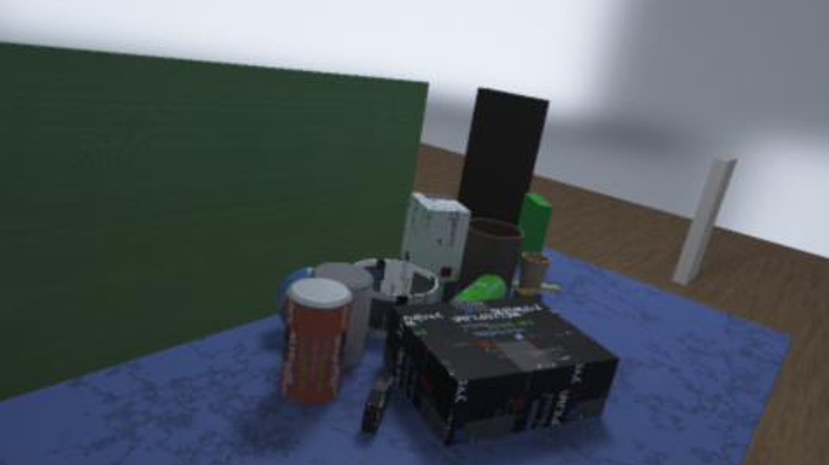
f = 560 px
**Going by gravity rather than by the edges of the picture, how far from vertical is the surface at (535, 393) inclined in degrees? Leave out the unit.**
0

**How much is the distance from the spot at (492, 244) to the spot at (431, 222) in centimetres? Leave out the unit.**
12

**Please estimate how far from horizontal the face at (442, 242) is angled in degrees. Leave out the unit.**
90

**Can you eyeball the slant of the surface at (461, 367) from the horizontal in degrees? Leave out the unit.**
1

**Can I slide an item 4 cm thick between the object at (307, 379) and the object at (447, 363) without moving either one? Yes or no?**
Yes.

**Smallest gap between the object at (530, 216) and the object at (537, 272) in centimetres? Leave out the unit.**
9

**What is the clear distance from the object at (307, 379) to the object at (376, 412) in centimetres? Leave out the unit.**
4

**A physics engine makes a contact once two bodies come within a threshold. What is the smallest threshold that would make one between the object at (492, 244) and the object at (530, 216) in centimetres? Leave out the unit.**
9

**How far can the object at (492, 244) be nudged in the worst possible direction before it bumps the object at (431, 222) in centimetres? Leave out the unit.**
3

